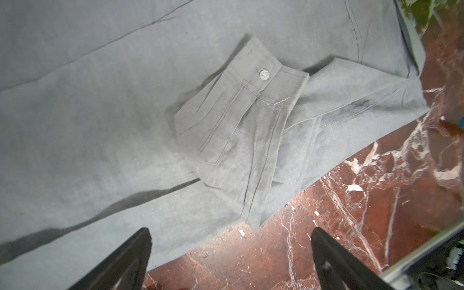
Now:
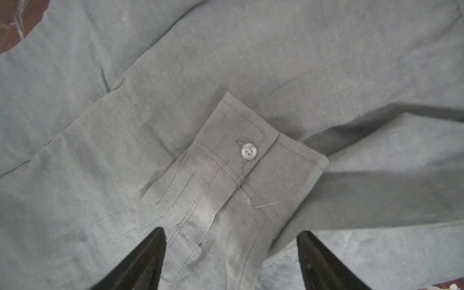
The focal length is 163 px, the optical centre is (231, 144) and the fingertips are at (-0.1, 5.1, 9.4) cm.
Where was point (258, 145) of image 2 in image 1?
[270, 71]
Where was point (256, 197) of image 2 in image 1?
[272, 100]
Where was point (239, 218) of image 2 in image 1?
[262, 114]
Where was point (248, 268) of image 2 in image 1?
[275, 136]
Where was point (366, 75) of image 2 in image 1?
[317, 40]
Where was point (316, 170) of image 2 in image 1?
[305, 81]
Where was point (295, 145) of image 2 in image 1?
[292, 70]
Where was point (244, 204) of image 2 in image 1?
[264, 106]
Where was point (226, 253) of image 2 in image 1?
[254, 137]
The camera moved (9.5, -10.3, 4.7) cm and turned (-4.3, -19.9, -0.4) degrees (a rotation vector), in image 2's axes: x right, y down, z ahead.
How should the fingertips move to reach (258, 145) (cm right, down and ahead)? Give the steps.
Match in image 1: (270, 71)
Lens distortion: small, but non-square pixels can throw off triangulation
Estimated depth ≈ 12.6 cm
Right of the camera = (x - centre x) × depth / focal length = (258 - 231) × 12.6 / 163 = 2.1 cm
Down from the camera = (y - centre y) × depth / focal length = (145 - 144) × 12.6 / 163 = 0.1 cm
From the fingertips = (right, down, depth) - fingertips = (2.1, 0.1, 12.6) - (-0.1, 5.1, 9.4) = (2.2, -5.0, 3.2) cm
Between the fingers? no
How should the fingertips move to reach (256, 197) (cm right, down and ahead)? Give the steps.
Match in image 1: (272, 100)
Lens distortion: small
With the camera's turn undone = (272, 100) rotated by (4.3, 19.9, 0.4) degrees = (344, 78)
Parallax in y = 78 - 197 = -119 px
Pixels from centre = 78 - 144 = -66 px
Depth = (focal length × move down - pixels from centre × move ahead) / parallax = (163 × (-10.3) - (-66) × 4.7) / (-119) = (-1678.9 - (-310.2)) / (-119) = -1368.7 / (-119) = 11.5 cm
Right of the camera ≈ 1.8 cm
Down from the camera ≈ 3.5 cm
From the fingertips = (right, down, depth) - fingertips = (1.8, 3.5, 11.5) - (-0.1, 5.1, 9.4) = (1.9, -1.6, 2.1) cm
Between the fingers? no
